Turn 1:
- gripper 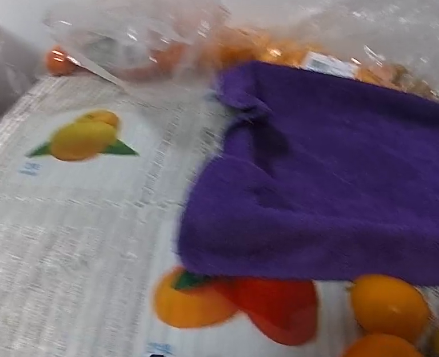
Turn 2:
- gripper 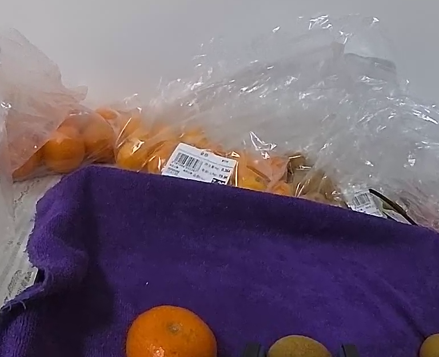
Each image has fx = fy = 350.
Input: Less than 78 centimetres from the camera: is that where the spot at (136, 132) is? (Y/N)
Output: Y
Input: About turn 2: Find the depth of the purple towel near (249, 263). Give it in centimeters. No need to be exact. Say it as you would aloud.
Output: Twenty-four centimetres
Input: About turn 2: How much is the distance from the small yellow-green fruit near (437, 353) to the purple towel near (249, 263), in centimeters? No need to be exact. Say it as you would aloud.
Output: Fourteen centimetres
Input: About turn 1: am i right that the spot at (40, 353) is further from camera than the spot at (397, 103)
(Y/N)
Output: N
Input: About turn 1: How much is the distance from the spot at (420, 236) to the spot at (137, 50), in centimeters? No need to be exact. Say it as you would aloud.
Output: Twenty-six centimetres
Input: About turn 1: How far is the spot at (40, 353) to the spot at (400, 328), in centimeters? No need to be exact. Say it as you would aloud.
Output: Seventeen centimetres
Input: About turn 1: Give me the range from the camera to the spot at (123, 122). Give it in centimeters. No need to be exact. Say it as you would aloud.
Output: Twenty-nine centimetres
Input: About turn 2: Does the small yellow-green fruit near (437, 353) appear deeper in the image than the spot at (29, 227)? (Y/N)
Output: N
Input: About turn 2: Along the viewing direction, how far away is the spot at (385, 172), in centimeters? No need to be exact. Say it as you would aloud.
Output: Thirty-six centimetres
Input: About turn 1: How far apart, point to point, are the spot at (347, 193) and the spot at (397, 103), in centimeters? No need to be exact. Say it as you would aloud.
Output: Sixteen centimetres
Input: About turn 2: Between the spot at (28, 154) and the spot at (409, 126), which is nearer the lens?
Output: The spot at (28, 154)
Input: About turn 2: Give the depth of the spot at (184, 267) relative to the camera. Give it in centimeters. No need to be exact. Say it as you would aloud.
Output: Twenty-two centimetres
